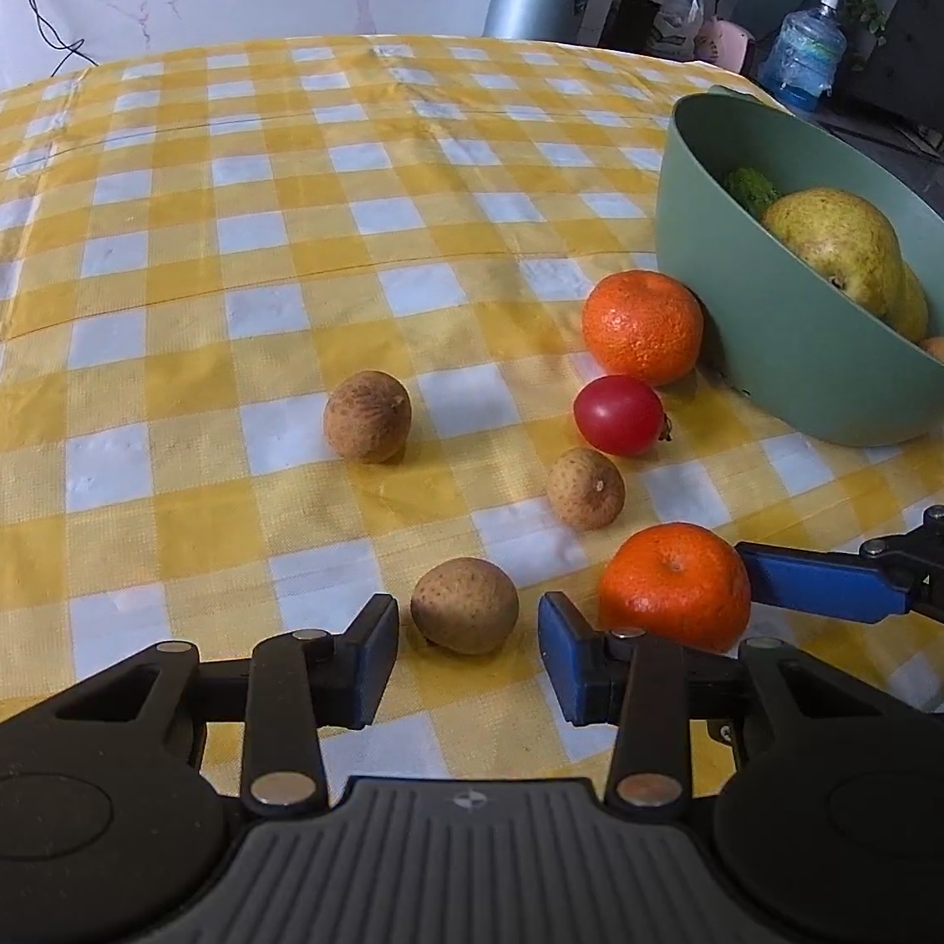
> Is the brown longan's center x pixel coordinate greater than the red tomato at (617, 414)'s? Answer in JSON.
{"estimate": "no"}
> The gripper is over the brown longan and must go to the red tomato at (617, 414). Which way across the image should it move, right or left? Answer in JSON.
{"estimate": "right"}
> Would tapping the green bowl at (782, 337) from the right move it closer to the middle of the image? Answer in JSON.
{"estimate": "yes"}
